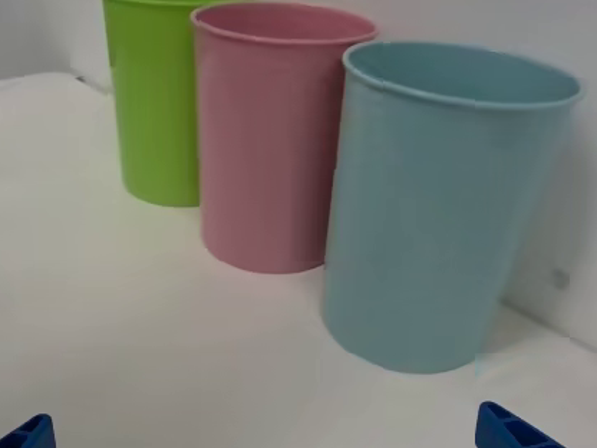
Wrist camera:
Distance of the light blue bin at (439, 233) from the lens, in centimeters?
The distance from the camera to the light blue bin at (439, 233) is 37.9 centimeters.
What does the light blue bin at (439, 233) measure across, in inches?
The breadth of the light blue bin at (439, 233) is about 5.7 inches.
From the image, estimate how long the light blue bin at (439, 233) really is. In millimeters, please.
The maximum extent of the light blue bin at (439, 233) is roughly 263 millimeters.
